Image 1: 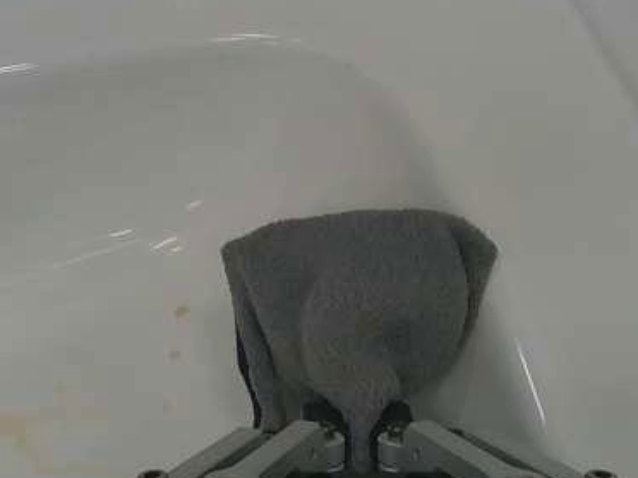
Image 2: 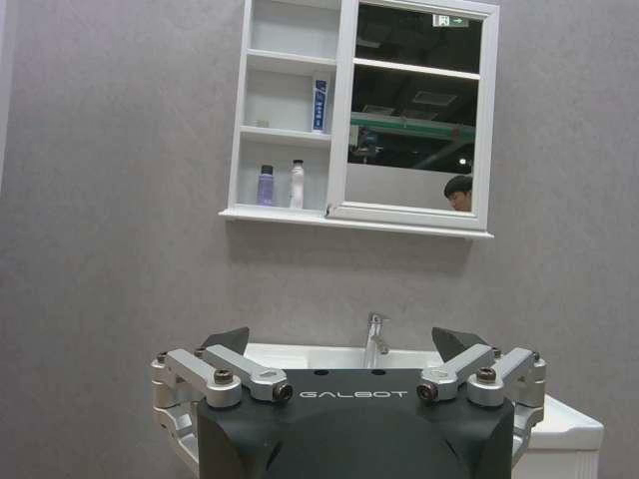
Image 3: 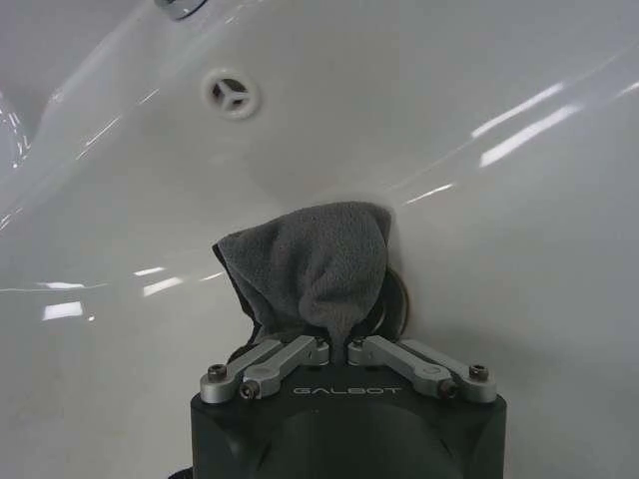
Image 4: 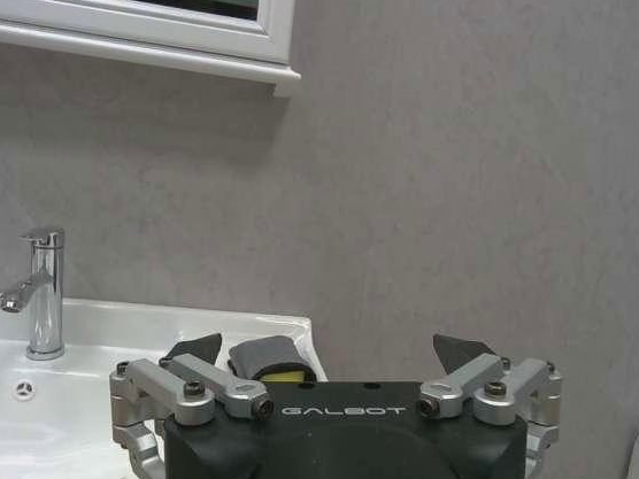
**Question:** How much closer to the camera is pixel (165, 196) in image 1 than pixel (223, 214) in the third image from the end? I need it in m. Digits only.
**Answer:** 0.729

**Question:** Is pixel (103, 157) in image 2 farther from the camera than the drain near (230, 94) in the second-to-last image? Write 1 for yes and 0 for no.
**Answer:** 1

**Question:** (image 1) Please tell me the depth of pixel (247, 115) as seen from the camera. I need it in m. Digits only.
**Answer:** 0.307

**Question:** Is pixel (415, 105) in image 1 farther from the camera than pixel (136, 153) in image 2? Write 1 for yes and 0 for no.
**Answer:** 0

